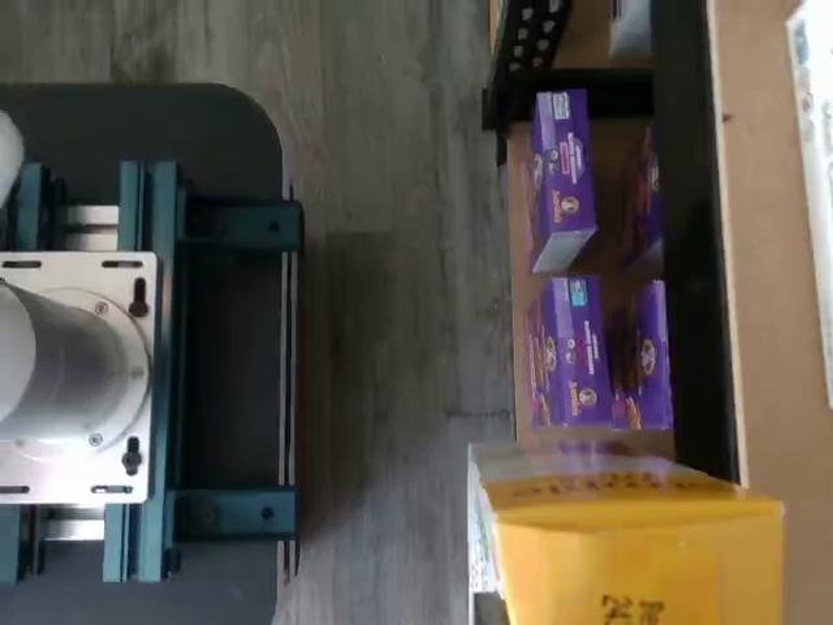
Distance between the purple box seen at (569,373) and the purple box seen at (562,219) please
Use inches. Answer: I'd say 5.8 inches.
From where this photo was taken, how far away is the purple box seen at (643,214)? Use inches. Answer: 33.2 inches or so.
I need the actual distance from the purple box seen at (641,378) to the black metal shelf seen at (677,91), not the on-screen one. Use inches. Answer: Looks like 19.3 inches.
